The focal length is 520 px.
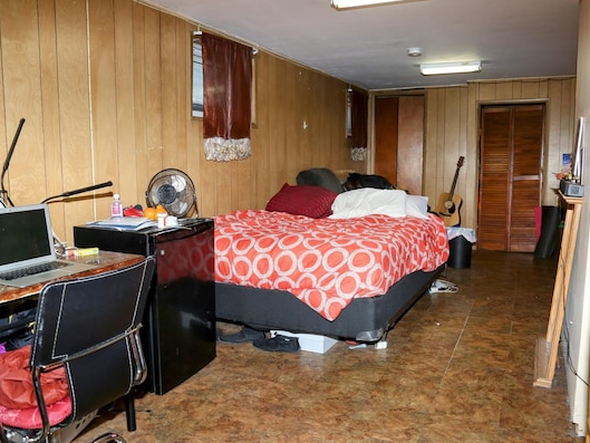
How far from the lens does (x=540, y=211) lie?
259 inches

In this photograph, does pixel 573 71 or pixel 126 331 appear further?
pixel 573 71

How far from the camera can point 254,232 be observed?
3.62 m

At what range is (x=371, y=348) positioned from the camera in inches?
134

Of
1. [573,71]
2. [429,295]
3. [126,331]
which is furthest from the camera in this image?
[573,71]

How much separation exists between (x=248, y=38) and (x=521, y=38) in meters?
2.34

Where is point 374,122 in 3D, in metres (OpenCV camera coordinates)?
(1.17, -1.47, 7.66)

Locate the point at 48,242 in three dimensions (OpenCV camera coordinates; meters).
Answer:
(-1.08, 0.09, 2.29)

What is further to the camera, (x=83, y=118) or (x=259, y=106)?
(x=259, y=106)

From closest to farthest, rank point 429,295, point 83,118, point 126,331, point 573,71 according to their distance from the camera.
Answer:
point 126,331 → point 83,118 → point 429,295 → point 573,71

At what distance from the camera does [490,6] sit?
348 centimetres

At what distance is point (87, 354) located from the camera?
168cm

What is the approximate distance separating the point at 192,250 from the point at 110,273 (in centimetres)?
122

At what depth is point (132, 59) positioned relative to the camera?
3.36m

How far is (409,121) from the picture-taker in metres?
7.47

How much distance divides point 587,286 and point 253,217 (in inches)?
100

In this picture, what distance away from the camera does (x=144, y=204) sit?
3518mm

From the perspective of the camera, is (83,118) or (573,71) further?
(573,71)

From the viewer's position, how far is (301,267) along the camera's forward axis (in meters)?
3.17

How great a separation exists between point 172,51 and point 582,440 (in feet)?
11.0

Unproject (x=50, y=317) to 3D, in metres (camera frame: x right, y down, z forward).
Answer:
(-0.72, 0.28, 1.54)

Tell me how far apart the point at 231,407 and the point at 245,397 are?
0.12 meters

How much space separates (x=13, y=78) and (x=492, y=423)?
2887 millimetres
